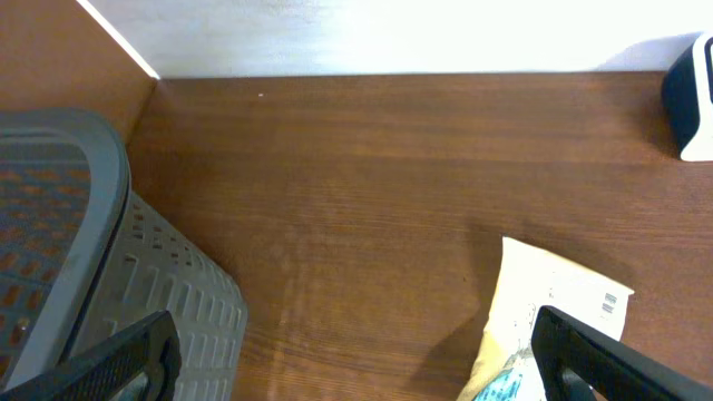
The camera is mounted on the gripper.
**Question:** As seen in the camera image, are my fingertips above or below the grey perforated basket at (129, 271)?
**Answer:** below

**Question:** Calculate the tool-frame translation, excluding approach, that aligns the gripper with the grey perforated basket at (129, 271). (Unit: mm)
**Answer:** left by 140 mm; down by 63 mm

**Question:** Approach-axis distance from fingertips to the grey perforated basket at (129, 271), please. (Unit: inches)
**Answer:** 4.2 in

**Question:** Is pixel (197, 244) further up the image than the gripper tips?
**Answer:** yes

